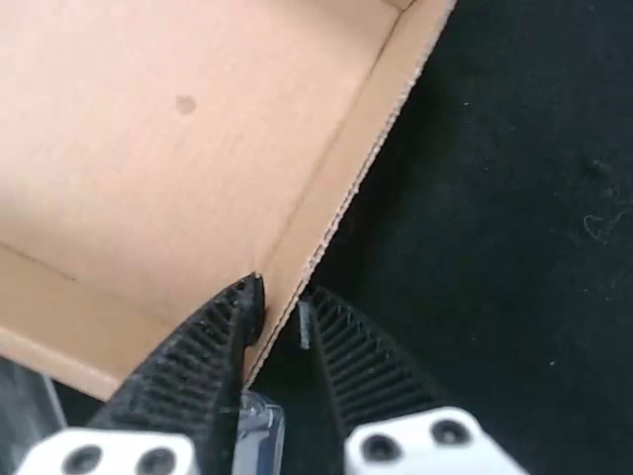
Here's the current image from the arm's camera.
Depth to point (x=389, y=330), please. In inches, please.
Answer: roughly 6.5 inches
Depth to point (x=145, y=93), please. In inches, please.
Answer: roughly 5.8 inches
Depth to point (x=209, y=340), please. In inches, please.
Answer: roughly 4.0 inches
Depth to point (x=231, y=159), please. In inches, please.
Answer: roughly 5.9 inches
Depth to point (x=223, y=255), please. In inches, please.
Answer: roughly 5.8 inches
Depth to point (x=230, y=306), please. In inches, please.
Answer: roughly 4.6 inches
